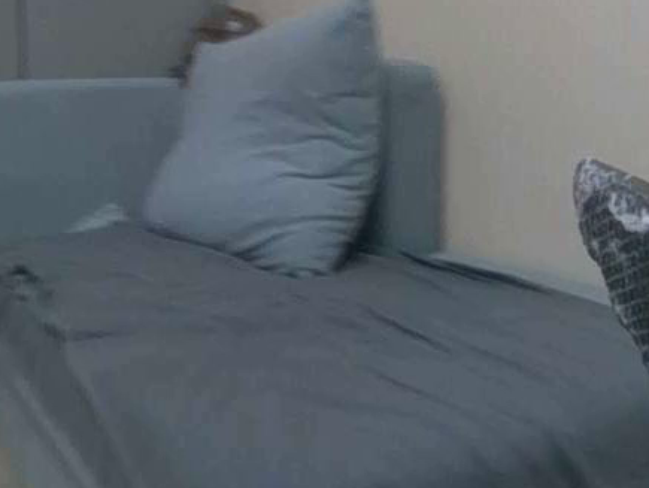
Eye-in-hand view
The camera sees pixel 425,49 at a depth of 1.3 m.
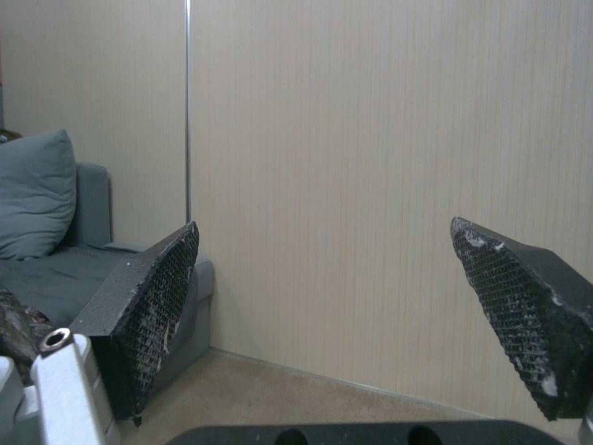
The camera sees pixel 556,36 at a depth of 0.6 m.
